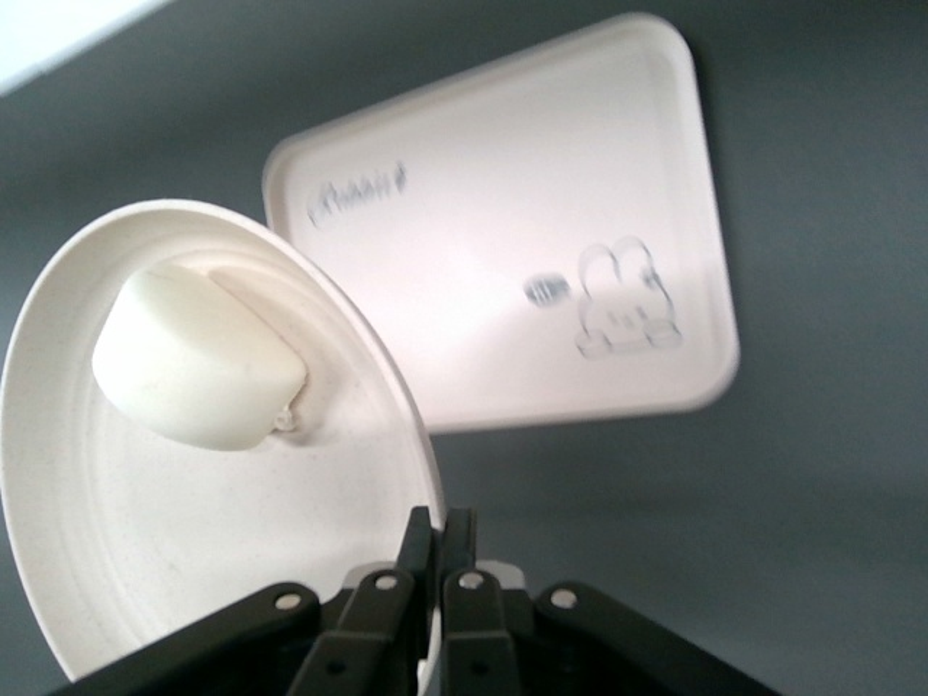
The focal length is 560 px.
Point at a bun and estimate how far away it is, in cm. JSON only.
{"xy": [196, 374], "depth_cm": 16.7}
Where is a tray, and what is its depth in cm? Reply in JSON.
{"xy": [493, 274], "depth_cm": 35.9}
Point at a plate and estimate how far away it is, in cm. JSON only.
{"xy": [132, 580], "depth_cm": 21.9}
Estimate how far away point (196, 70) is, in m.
0.45
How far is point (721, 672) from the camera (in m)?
0.09
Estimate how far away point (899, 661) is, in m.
0.29
